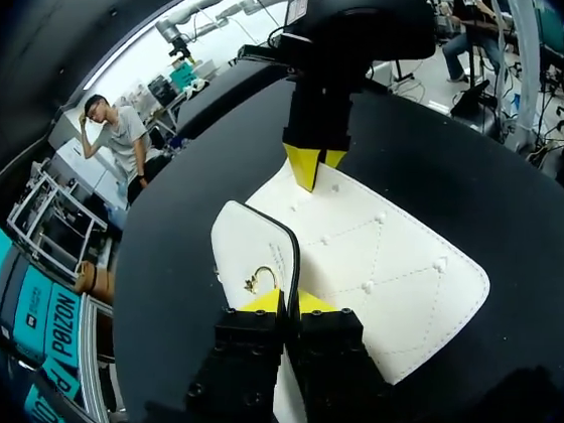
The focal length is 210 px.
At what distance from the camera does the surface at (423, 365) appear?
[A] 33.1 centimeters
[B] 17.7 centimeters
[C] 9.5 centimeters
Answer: C
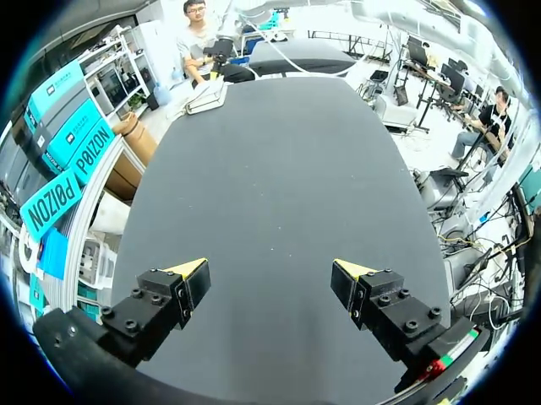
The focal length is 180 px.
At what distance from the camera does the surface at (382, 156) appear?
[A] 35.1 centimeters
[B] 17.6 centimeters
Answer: A
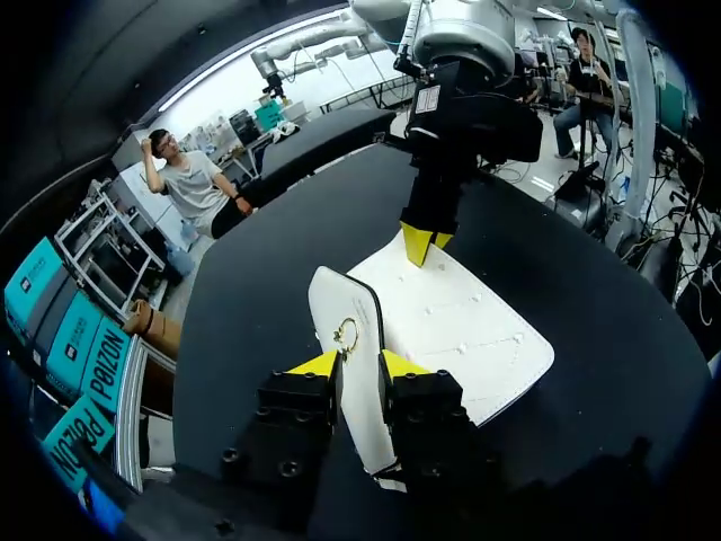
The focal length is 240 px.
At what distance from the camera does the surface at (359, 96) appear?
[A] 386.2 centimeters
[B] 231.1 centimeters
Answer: A
